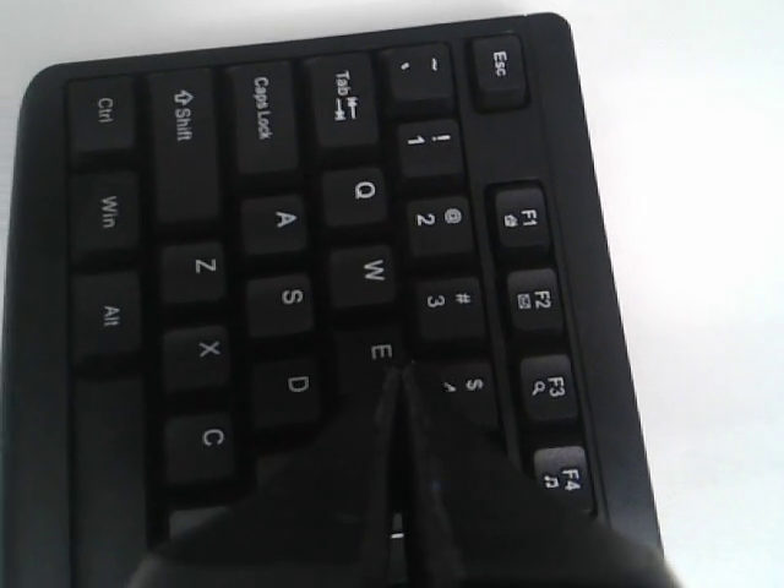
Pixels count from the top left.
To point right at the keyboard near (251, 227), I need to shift 3.3 cm left and 3.4 cm up.
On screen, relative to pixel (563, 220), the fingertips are lower.
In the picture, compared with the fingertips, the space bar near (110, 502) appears lower.
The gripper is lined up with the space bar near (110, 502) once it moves 6.1 cm left and 1.8 cm down.
